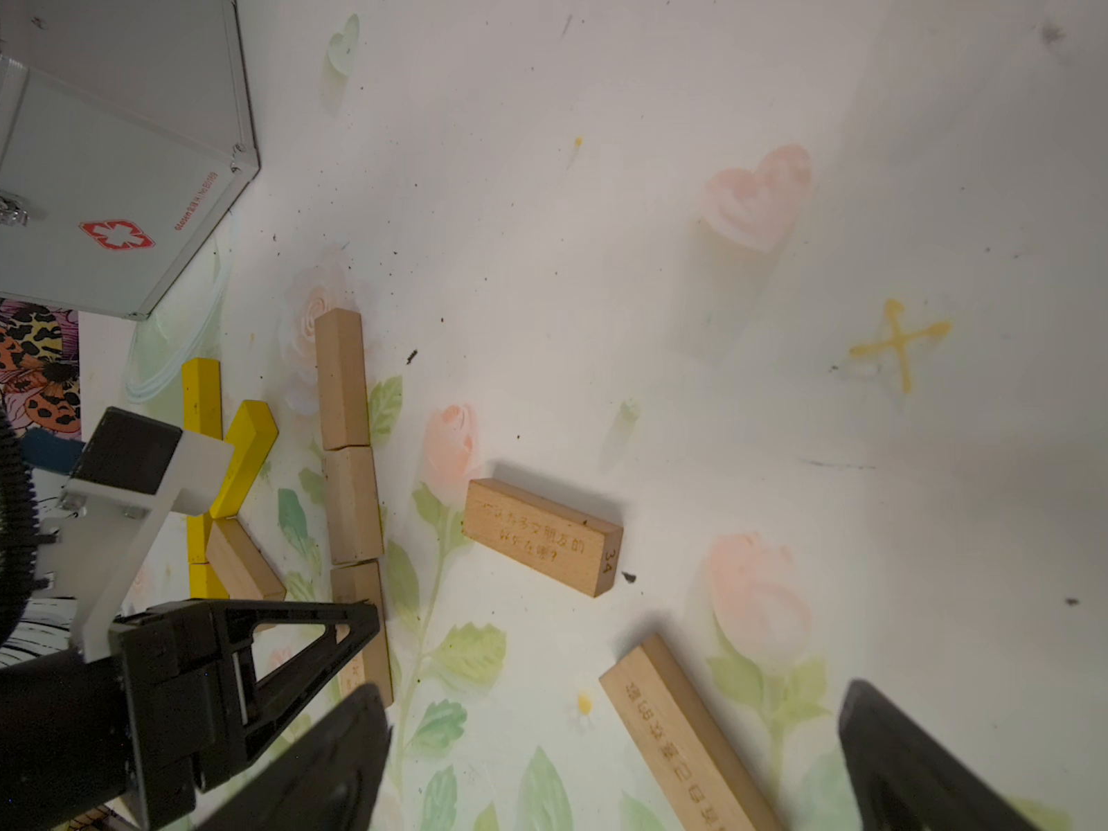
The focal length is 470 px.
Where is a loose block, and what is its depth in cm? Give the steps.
Location: (685, 740)
Edges: (652, 774), (721, 729)
Apparent size = √((721 − 652)² + (774 − 729)²) = 82 px
Real size ≈ 2.9 cm
Distance = focal length × real size / apparent size = 470 × 2.9 / 82 = 16.6 cm
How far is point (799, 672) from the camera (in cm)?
15.6
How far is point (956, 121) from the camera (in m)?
0.14
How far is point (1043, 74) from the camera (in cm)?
12.8
